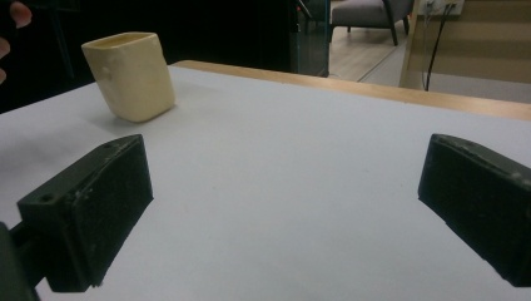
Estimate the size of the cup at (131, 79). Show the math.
Real span ≈ 13.7 cm
Opposite edges: (117, 35), (144, 120)
Span in pixels = sqrt((144 - 117)^2 + (120 - 35)^2) = 89 px
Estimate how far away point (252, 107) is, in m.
0.415
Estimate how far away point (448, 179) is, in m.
0.078
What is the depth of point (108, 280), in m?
0.195
